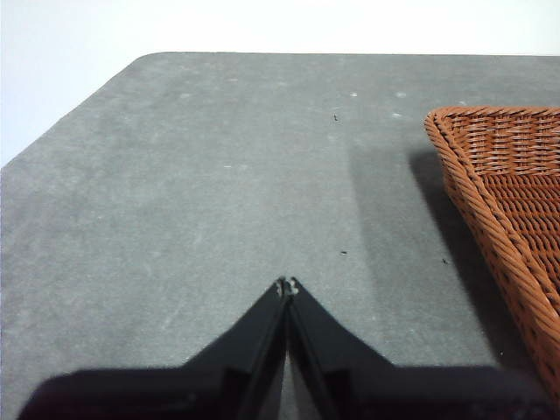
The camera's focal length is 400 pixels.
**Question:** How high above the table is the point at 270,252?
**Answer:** It's 0 cm up.

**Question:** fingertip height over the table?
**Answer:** The tips are 10 cm up.

